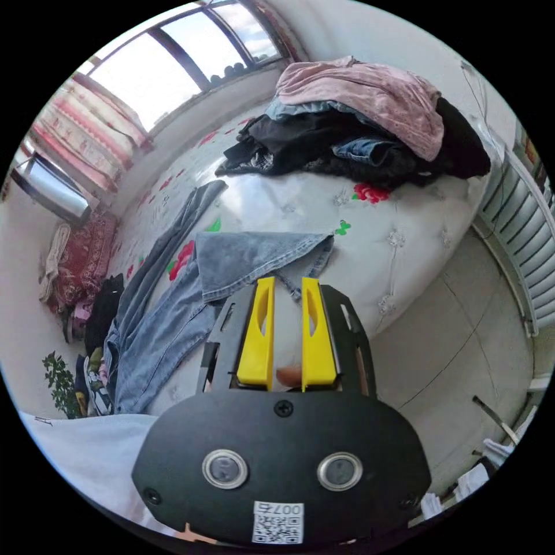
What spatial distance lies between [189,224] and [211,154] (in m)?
0.663

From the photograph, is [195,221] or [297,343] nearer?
[297,343]

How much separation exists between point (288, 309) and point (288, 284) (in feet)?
0.155

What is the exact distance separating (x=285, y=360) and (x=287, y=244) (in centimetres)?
22.2

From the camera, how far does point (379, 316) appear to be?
24.0cm

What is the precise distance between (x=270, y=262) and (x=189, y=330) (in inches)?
10.44

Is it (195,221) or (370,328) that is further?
(195,221)

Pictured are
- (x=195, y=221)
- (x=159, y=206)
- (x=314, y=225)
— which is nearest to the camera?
(x=314, y=225)

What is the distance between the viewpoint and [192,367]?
0.336 m

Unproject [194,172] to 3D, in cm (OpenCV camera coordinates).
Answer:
(-50.9, -67.0, 77.1)

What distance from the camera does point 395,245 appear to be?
0.861ft

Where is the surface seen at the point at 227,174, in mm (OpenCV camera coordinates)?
(-218, -463, 579)

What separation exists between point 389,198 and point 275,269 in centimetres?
31.6

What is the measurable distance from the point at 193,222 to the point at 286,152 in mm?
397

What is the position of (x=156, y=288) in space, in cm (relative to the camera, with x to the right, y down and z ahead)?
(-45.4, 1.7, 50.6)

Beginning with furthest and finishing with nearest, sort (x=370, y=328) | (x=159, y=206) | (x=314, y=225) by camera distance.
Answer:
(x=159, y=206)
(x=314, y=225)
(x=370, y=328)

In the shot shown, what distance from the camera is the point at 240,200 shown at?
47.0 centimetres

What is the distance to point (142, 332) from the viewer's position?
0.445m

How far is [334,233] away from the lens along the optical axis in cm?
31.8

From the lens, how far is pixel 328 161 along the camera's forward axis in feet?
1.159

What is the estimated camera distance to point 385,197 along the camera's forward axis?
0.981ft

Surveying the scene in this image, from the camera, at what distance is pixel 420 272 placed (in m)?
0.230

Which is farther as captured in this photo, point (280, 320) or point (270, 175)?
point (270, 175)
